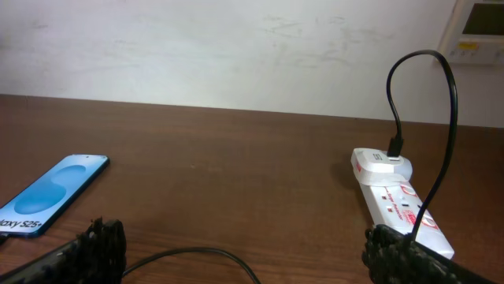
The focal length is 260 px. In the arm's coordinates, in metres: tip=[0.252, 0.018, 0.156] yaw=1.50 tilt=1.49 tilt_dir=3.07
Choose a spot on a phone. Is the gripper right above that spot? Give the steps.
Phone: at (30, 212)
Going straight down, the gripper lands: below the picture
Offset right in the picture ≈ -0.266 m
Offset up in the picture ≈ 0.159 m
Picture right, in the arm's axes = (cos(yaw), sin(yaw)) = (cos(1.50), sin(1.50)) = (0.071, 0.997)
Picture up, in the arm's axes = (-sin(yaw), cos(yaw)) = (-0.997, 0.071)
Move = offset right × picture right + offset up × picture up = -0.266 × (0.071, 0.997) + 0.159 × (-0.997, 0.071) = (-0.177, -0.254) m
Target = tip + move = (0.252, 0.018) + (-0.177, -0.254) = (0.075, -0.236) m
Length of the move = √((-0.177)² + (-0.254)²) = 0.310 m
Lined up (within 0.02 m)? 0.310 ≥ 0.02, so no
